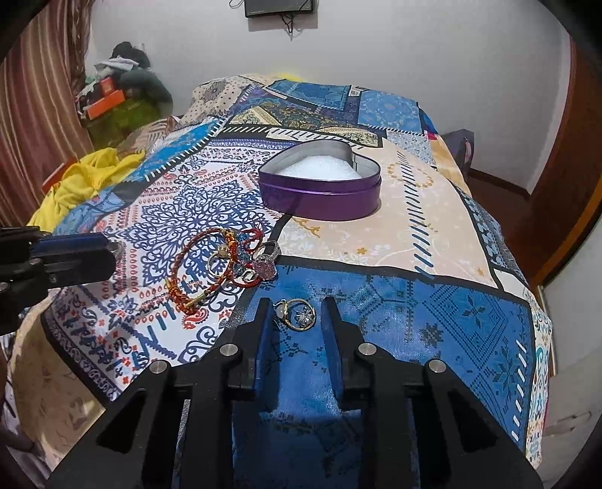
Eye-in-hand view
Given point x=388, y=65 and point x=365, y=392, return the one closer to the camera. Point x=365, y=392
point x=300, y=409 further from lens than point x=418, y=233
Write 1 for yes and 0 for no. 0
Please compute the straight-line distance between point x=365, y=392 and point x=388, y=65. 151.8 cm
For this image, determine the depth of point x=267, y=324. 9.6 cm
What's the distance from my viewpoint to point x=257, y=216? 18.4 cm
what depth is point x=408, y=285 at 11.9 cm
